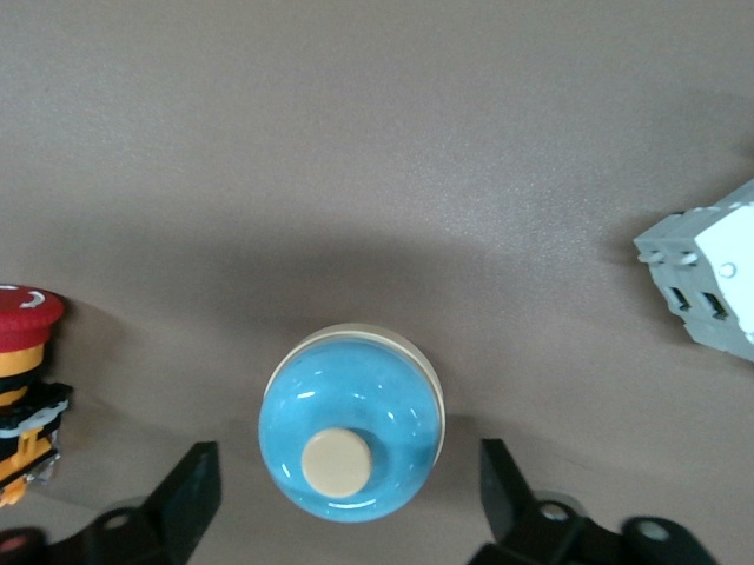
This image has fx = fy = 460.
1. Which way could the grey block at column 708, row 283 slide in the image and risk hitting the red button at column 24, row 318, right or left?
Left
2. After the wrist spins the camera half a turn around its viewing axis, where would the grey block at column 708, row 283 be relative to the red button at column 24, row 318: left or right?
Left
